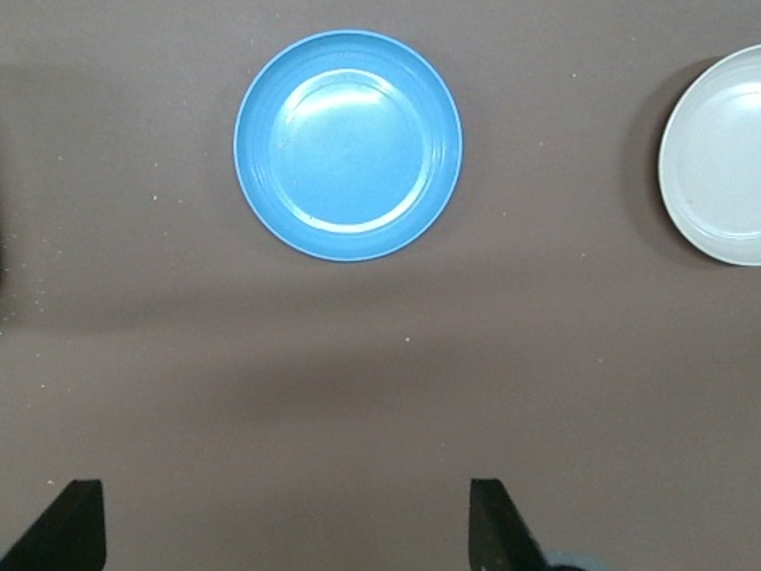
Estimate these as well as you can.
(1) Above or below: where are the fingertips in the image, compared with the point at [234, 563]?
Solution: In the image, the fingertips are above the point at [234, 563].
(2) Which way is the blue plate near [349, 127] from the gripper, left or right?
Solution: To reach the blue plate near [349, 127], the hand has to go right.
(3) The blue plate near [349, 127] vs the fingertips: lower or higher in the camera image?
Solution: The blue plate near [349, 127] is higher in the camera image.
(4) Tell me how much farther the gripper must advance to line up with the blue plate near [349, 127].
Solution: To be level with the blue plate near [349, 127], the gripper must still advance 40.3 cm.
